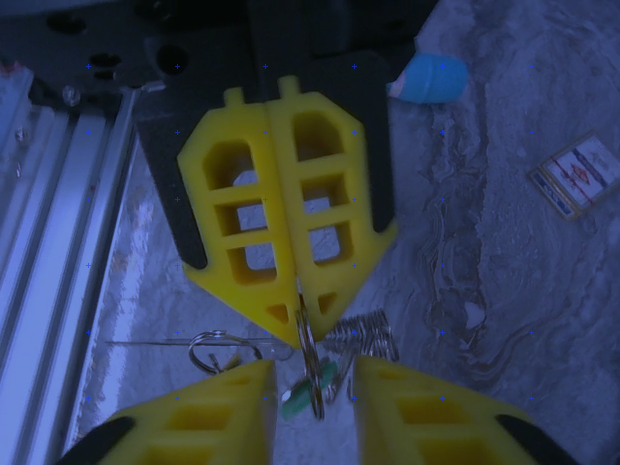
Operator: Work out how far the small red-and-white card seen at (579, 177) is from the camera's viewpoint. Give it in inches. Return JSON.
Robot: {"result_in": 13.9}
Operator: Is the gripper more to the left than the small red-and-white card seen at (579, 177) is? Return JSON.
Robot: {"result": true}
